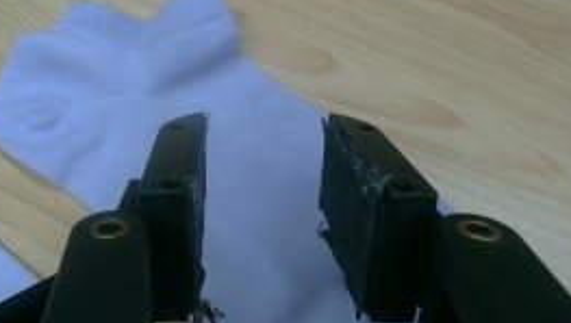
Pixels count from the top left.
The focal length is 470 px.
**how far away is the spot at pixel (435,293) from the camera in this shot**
Roughly 7.7 cm.

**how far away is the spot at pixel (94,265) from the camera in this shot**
Roughly 6.2 cm.

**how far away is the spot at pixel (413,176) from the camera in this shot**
Roughly 8.2 cm.

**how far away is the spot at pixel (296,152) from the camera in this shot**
Roughly 17.2 cm.

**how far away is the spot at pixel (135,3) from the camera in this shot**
Roughly 19.0 cm.

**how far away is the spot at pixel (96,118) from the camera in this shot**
Roughly 16.7 cm.

